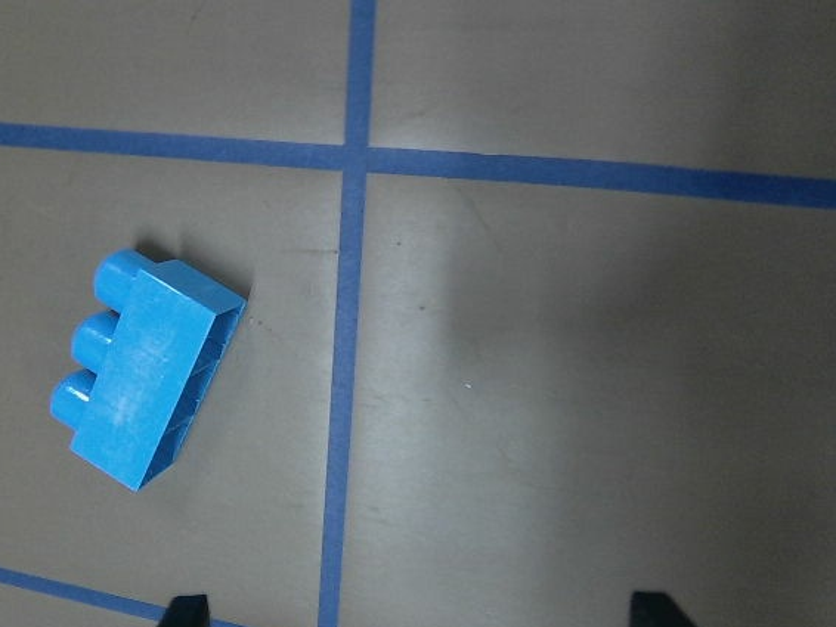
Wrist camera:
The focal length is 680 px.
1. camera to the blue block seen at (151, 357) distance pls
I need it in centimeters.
28.5cm
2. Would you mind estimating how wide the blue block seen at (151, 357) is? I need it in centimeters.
6.1cm
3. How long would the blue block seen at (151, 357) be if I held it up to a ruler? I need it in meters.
0.098m
